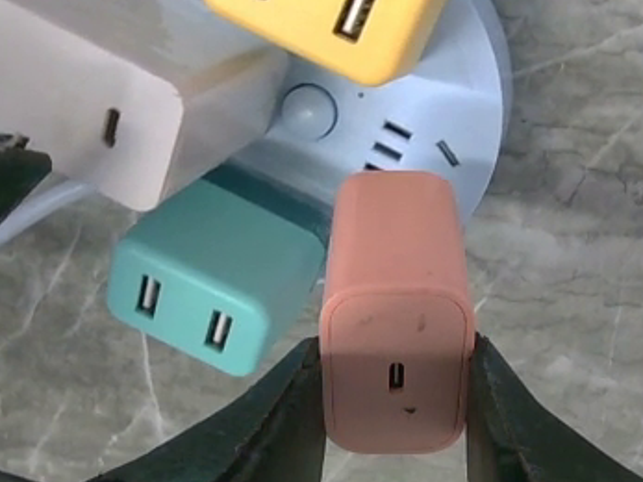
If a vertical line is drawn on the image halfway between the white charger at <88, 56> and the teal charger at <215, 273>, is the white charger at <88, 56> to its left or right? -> left
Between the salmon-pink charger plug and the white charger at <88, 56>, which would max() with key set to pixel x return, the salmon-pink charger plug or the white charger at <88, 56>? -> the salmon-pink charger plug
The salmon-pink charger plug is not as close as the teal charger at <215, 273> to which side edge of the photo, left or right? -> left
